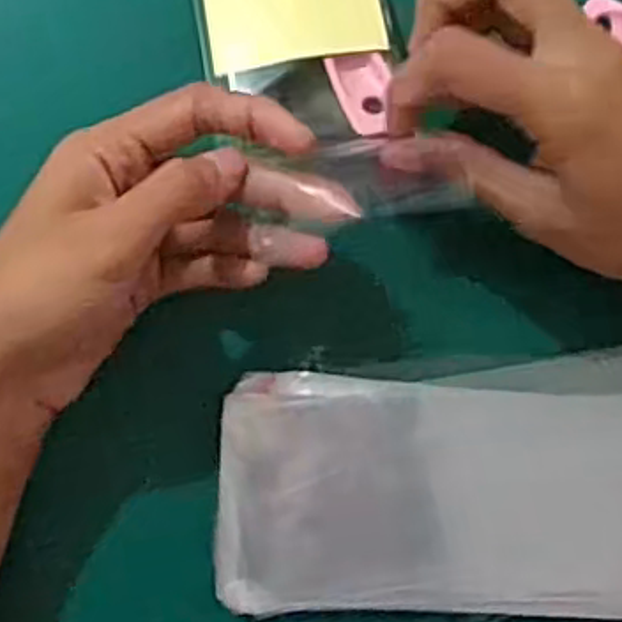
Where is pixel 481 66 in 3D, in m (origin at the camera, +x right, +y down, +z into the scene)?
(0.050, -0.073, 0.292)

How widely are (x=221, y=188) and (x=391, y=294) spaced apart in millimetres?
96

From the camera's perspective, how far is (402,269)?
0.365 metres

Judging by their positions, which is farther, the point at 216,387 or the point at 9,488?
the point at 216,387

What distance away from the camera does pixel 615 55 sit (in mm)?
297

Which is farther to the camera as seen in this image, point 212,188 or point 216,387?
point 216,387

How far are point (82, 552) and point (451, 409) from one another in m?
0.145

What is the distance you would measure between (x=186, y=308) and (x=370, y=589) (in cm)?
12.2

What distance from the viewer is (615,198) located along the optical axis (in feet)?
0.971

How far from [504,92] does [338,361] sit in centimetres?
12.0

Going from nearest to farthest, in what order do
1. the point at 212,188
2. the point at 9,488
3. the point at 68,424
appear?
the point at 212,188
the point at 9,488
the point at 68,424

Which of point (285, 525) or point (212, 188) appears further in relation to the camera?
point (285, 525)

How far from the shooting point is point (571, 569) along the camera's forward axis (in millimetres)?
371

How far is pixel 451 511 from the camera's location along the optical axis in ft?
1.207

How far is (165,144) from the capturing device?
1.000 feet

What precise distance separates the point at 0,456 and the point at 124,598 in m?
0.084

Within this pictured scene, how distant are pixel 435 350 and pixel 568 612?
0.108m

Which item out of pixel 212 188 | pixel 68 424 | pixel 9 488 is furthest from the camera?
pixel 68 424

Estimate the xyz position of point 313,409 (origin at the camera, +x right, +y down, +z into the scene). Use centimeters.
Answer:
(0.1, 3.5, 35.1)

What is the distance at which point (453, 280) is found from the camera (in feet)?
1.205

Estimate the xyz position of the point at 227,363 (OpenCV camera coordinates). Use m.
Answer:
(-0.031, 0.019, 0.364)

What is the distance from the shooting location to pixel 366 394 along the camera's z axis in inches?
14.06

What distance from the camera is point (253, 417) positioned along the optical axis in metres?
0.347
